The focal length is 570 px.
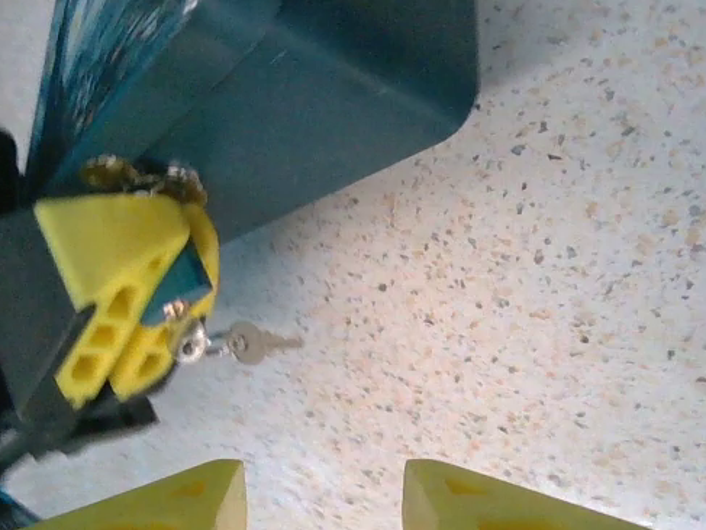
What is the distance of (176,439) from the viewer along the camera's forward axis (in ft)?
1.072

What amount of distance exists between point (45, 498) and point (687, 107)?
1.835 ft

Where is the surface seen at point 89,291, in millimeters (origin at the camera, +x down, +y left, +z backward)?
(7, 69, -143)

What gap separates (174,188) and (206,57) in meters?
0.065

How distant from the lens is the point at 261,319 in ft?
0.885

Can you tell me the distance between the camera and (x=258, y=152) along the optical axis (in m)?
0.154

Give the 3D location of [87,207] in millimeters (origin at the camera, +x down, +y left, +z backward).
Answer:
(-16, 74, -153)

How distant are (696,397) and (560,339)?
37 mm

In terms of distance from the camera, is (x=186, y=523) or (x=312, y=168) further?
(x=312, y=168)

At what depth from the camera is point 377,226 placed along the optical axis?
220mm

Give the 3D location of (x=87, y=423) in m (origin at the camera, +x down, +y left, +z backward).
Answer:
(0.053, 0.089, -0.183)

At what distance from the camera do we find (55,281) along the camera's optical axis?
0.479 ft

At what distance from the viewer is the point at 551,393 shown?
0.174m

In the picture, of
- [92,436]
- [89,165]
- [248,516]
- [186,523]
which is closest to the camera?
[186,523]

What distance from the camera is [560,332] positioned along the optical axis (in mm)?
173

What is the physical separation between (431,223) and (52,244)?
0.122 m

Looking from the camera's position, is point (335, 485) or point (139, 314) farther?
point (335, 485)

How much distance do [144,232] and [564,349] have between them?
0.127 meters

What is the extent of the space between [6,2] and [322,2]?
1.914 ft

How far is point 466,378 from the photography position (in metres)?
0.195

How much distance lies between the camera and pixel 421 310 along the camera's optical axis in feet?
0.679

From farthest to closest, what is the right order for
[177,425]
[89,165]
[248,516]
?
[177,425], [248,516], [89,165]

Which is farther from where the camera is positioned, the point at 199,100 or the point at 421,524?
the point at 199,100
